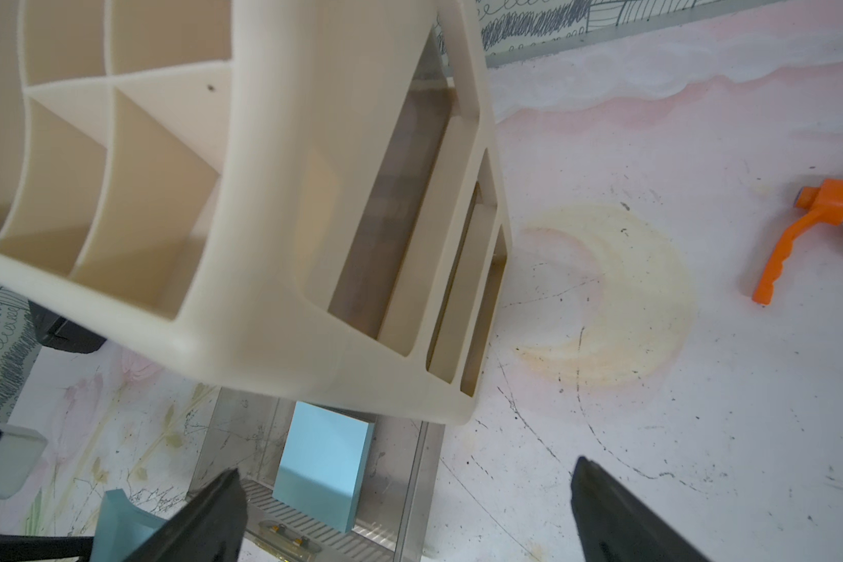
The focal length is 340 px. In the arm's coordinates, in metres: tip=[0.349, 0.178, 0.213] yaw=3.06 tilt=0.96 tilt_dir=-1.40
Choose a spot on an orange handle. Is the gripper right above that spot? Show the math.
Orange handle: at (783, 249)
Where the gripper would land: (492, 476)
Gap right in the image ≈ 0.211 m
Gap up in the image ≈ 0.131 m
Image right, in the arm's axes = (cos(yaw), sin(yaw)) = (cos(3.06), sin(3.06)) = (-0.997, 0.082)
Image up, in the arm's axes = (-sin(yaw), cos(yaw)) = (-0.082, -0.997)
Move = gap right × image right + gap up × image up = 0.211 × (-0.997, 0.082) + 0.131 × (-0.082, -0.997) = (-0.221, -0.113) m
Goal = tip + move = (0.349, 0.178) + (-0.221, -0.113) = (0.128, 0.065) m
Length of the move = √((-0.221)² + (-0.113)²) = 0.248 m
Lined up (within 0.02 m)? 0.248 ≥ 0.02, so no
